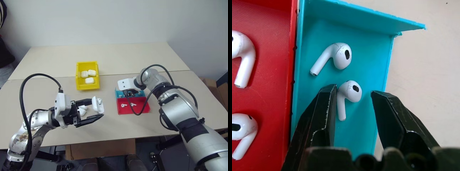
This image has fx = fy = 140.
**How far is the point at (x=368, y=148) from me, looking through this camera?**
11.6 centimeters

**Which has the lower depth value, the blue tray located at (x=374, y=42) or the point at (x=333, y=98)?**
the point at (x=333, y=98)

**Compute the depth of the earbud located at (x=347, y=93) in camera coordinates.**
9.7 centimeters

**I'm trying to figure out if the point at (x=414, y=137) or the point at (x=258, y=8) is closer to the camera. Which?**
the point at (x=414, y=137)

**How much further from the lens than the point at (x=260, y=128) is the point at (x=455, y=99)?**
5.2 centimeters

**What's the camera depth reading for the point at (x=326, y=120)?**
6.2 centimeters

